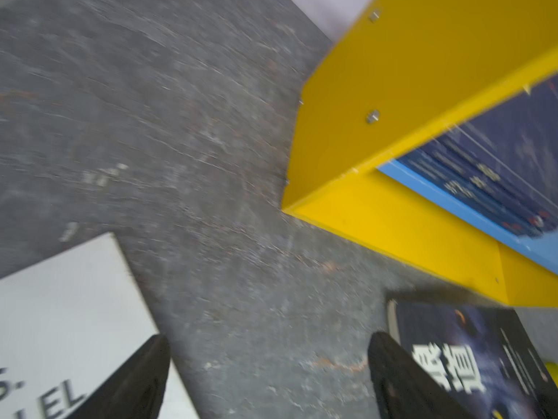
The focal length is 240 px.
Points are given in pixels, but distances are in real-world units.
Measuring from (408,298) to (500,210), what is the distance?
0.194m

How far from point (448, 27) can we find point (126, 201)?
0.910 feet

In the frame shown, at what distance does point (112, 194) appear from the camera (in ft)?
0.706

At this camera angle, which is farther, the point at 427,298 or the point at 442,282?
the point at 442,282

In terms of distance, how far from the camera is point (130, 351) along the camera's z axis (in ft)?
0.516

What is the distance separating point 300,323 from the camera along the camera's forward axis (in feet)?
0.893

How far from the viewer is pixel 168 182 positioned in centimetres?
24.4

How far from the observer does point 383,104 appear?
0.199 metres

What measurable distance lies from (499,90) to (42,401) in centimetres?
29.1

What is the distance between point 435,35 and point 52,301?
300mm

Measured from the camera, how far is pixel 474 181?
0.197 meters

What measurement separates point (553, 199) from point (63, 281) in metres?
0.387

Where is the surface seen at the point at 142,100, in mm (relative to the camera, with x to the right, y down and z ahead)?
(-147, -109, 252)

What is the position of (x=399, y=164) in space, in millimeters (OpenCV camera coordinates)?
(92, -32, 194)

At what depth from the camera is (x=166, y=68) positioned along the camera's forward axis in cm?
27.6

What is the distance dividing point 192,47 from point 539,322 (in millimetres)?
836

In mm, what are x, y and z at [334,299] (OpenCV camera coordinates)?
(67, 103, 303)

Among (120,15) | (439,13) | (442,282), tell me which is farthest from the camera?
(442,282)

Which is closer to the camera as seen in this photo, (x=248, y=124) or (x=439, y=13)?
(x=439, y=13)

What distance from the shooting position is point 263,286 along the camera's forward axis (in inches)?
10.37

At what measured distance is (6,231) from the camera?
0.172 m

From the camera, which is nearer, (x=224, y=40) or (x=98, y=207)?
(x=98, y=207)

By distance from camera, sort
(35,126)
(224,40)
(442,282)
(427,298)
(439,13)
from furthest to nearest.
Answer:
(442,282), (427,298), (224,40), (35,126), (439,13)
